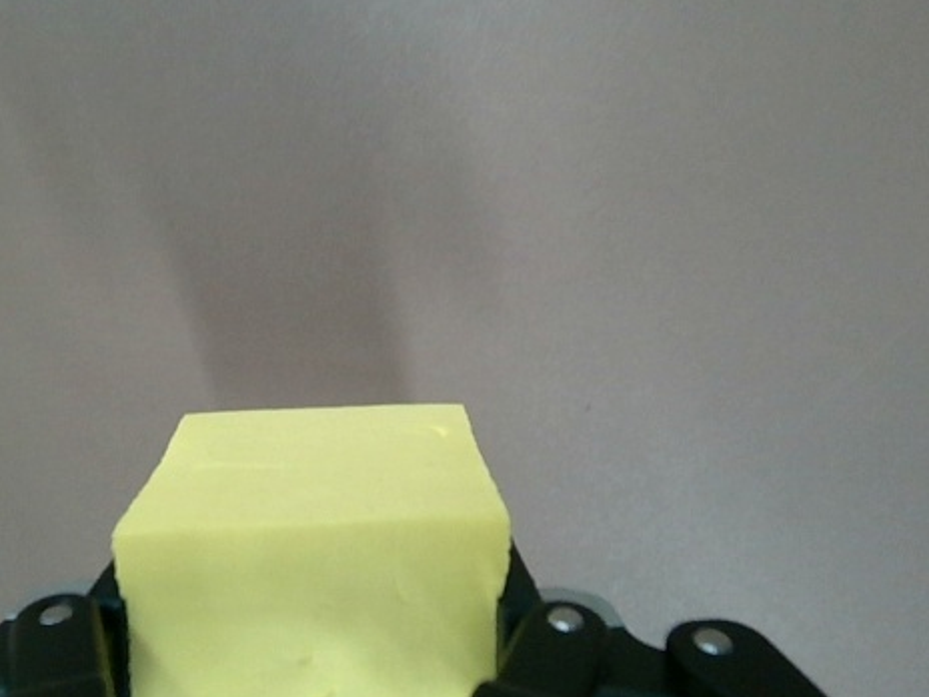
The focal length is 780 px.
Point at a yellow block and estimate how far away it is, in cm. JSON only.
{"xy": [313, 557], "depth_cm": 12.2}
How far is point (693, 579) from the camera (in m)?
0.254
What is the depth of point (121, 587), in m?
0.125
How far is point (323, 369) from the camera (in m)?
0.265
